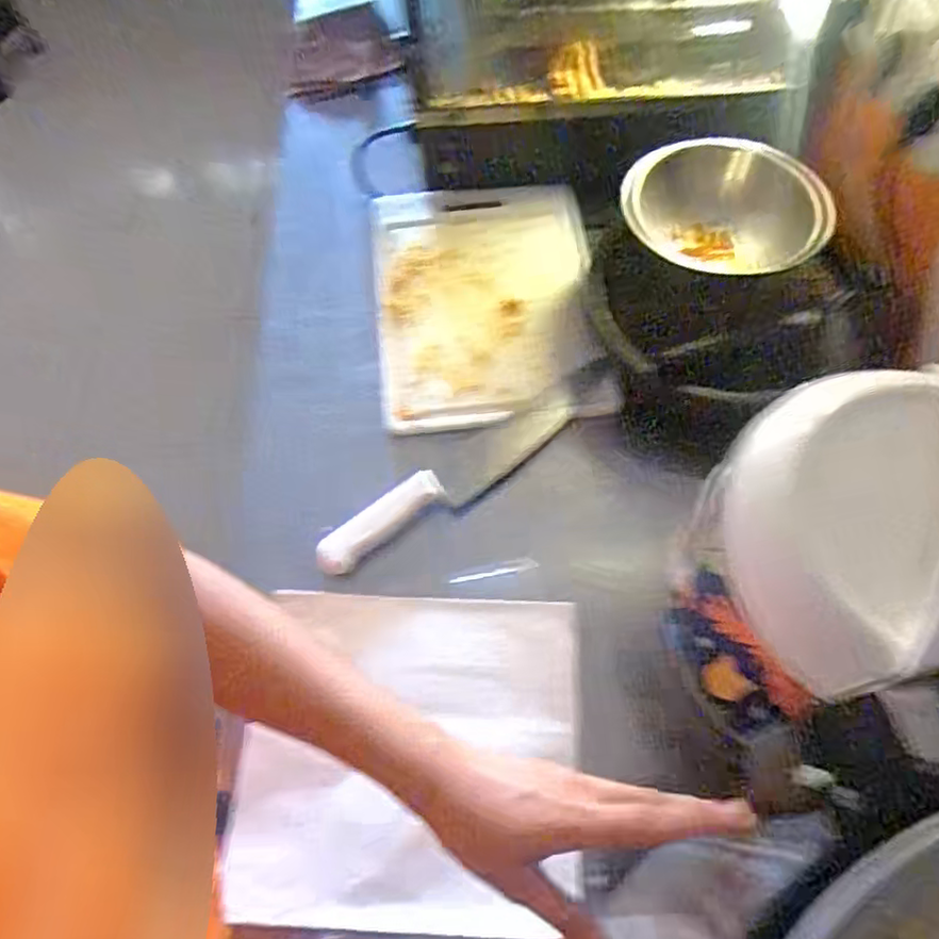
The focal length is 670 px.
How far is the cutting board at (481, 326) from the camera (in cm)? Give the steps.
Edges: (474, 190), (474, 428)
Real span parallel to the image plane ≈ 27.5 cm
Apparent span = 428 - 190 = 238 px
Distance = focal length * real span / apparent span = 670 * 27.5 / 238 = 77.4 cm
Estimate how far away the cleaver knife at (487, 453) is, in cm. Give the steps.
Edges: (319, 566), (616, 379)
Real span parallel to the image plane ≈ 34.8 cm
Apparent span = sqrt((616 - 319)^2 + (566 - 379)^2) = 351 px
Distance = focal length * real span / apparent span = 670 * 34.8 / 351 = 66.4 cm
